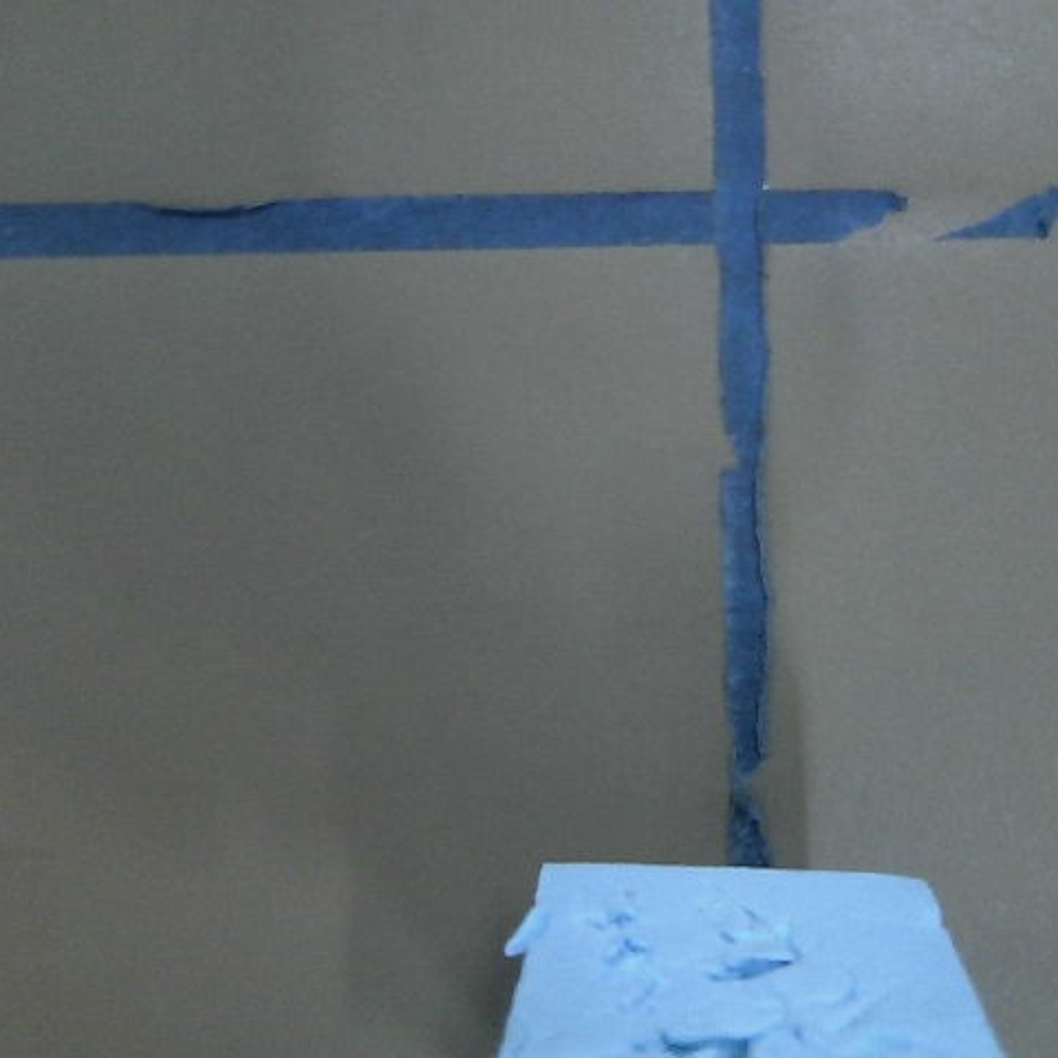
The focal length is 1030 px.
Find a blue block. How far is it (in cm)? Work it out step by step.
Pixel: (651, 959)
Edge pixels: (525, 961), (959, 961)
Size in pixels = 959 - 525 = 434 px
Real size ~ 6.0 cm
Distance from the camera = focal length * real size / size in pixels = 1030 * 6.0 / 434 = 14.2 cm
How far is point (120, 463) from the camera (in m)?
0.19
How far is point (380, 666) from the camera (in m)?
0.19
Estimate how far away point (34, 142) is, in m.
0.19
